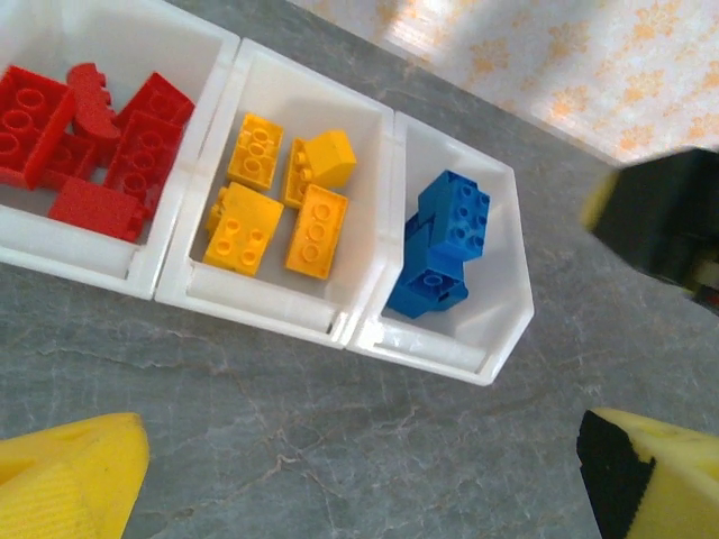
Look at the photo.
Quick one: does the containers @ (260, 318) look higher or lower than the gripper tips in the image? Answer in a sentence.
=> In the image, the containers @ (260, 318) appears higher than the gripper tips.
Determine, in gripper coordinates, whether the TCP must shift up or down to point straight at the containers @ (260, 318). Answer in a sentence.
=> It's down in the gripper's frame.
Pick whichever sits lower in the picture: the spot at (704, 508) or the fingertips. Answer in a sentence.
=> In the picture, the spot at (704, 508) appears lower than the fingertips.
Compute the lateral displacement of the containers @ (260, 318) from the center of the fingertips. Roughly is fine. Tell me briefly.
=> For the containers @ (260, 318): 6 cm left.
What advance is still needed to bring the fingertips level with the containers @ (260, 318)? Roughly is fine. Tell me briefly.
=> Around 16 cm forward.
